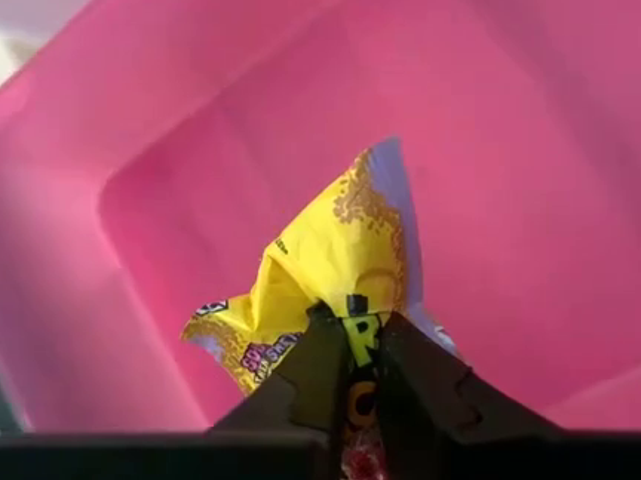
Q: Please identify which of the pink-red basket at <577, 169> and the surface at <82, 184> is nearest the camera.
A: the pink-red basket at <577, 169>
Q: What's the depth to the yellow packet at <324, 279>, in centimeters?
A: about 10.0 cm
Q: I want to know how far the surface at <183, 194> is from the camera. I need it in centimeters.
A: about 20.0 cm
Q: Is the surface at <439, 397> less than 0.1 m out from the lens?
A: yes
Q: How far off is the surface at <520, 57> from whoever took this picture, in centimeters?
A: about 16.5 cm
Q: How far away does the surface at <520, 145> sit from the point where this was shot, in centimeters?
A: about 16.6 cm
